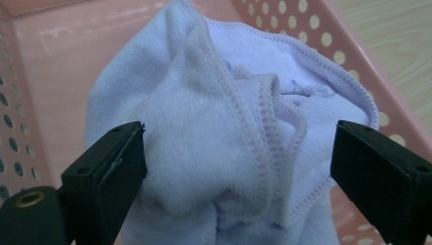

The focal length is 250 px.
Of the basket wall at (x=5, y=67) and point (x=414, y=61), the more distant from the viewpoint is point (x=414, y=61).
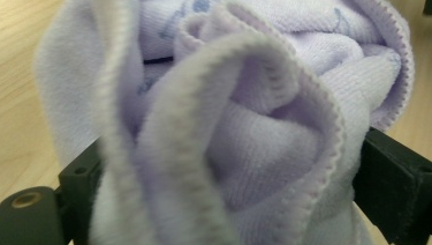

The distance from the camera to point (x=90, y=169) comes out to 69 mm.
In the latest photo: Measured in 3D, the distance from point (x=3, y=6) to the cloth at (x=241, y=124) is 189 mm.
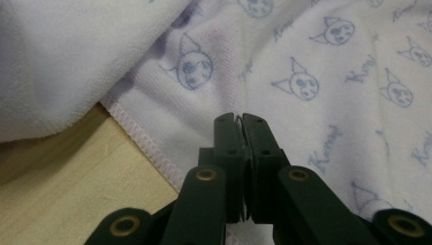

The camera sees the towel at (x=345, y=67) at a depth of 176 mm.
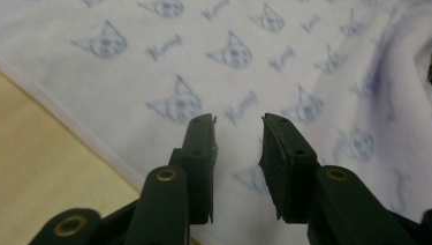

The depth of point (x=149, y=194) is 64 mm.
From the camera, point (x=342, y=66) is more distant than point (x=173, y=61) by 38 mm.
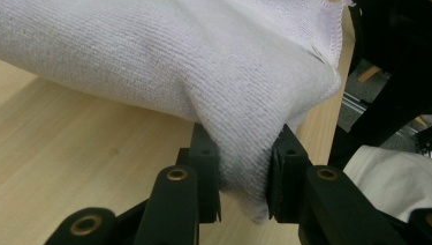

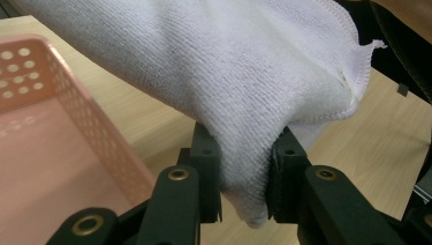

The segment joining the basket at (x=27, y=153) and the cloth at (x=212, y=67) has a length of 273 mm.
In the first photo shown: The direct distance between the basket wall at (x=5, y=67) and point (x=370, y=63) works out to 237 mm.
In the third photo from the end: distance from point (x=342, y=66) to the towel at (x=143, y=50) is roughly 157 mm
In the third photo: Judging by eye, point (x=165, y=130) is 117 mm from the camera.
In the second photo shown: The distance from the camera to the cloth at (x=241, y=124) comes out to 65 mm.
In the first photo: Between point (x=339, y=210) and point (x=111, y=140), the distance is 180 mm.
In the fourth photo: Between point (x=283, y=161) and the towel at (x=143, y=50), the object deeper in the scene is the towel at (x=143, y=50).
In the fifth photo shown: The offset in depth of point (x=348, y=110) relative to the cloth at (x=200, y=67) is 1259 mm.
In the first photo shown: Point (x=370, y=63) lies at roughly 147 mm from the camera.
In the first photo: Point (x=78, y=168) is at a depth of 67 mm.
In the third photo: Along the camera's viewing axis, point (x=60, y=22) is 124 mm out.
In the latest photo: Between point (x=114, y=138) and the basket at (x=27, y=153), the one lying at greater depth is the basket at (x=27, y=153).
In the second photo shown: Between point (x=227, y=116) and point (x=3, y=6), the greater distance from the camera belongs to point (x=3, y=6).
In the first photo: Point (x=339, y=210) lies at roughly 191 mm from the camera.
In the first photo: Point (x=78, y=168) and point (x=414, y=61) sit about 330 mm from each other.
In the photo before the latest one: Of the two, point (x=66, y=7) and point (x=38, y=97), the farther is point (x=38, y=97).
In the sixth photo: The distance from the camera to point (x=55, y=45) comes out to 381 mm.
